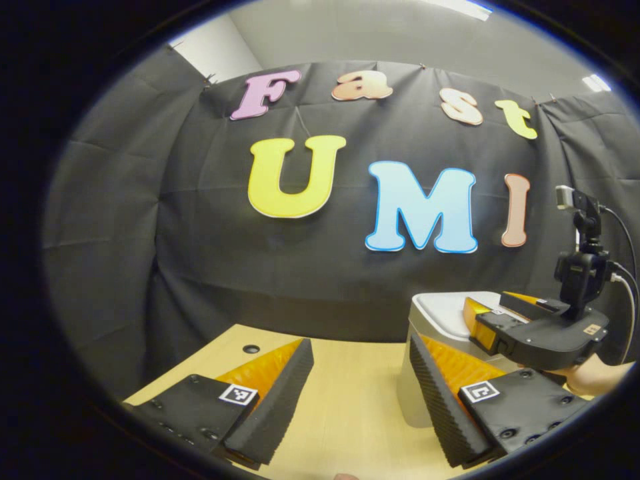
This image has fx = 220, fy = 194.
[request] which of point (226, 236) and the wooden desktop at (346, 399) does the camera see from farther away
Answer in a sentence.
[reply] Depth comparison of point (226, 236) and the wooden desktop at (346, 399): the farther is point (226, 236).
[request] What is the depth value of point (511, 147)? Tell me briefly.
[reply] The z-distance from the camera to point (511, 147) is 55 cm.
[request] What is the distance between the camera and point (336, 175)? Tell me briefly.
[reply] Point (336, 175) has a depth from the camera of 69 cm.
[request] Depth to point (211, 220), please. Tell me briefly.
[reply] The picture puts point (211, 220) at a depth of 78 cm.
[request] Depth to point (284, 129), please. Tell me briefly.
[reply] The picture puts point (284, 129) at a depth of 72 cm.
